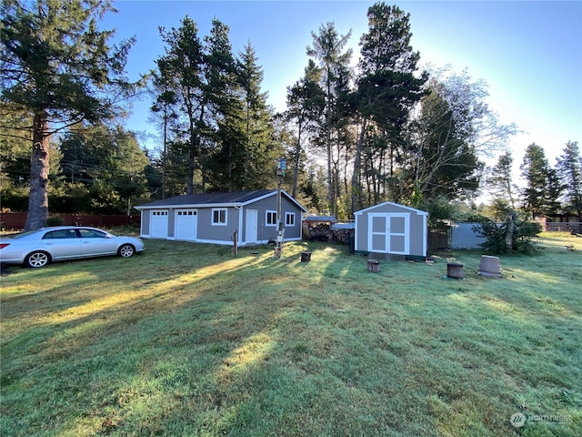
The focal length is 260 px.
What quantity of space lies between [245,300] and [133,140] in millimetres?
14410

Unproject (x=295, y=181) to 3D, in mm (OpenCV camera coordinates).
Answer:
(355, -3195, 22281)

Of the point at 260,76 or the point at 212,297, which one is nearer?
the point at 212,297

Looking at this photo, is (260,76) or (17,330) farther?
(260,76)

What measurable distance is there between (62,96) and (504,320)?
1547 cm

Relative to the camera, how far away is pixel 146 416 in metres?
1.93

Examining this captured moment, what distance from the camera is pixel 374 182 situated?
76.4 feet

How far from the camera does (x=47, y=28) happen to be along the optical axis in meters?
10.3

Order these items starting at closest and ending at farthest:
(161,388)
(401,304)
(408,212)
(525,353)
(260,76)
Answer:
1. (161,388)
2. (525,353)
3. (401,304)
4. (408,212)
5. (260,76)

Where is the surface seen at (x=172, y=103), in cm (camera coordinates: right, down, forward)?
(-975, -945, 2109)

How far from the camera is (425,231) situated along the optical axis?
9867 millimetres

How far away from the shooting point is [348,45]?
19109 mm

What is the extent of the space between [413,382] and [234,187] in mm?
21904

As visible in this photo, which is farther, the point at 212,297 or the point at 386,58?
the point at 386,58

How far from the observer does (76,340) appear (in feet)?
10.4

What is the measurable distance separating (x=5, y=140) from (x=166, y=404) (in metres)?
18.7

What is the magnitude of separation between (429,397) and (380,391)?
15.5 inches

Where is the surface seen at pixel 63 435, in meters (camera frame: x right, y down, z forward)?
(-1.57, 1.49, 1.77)

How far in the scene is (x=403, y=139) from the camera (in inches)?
773

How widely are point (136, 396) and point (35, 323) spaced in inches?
109

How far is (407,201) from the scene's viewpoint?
1852 centimetres

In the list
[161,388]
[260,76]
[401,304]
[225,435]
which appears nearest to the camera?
[225,435]

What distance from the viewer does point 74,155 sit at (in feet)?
97.8
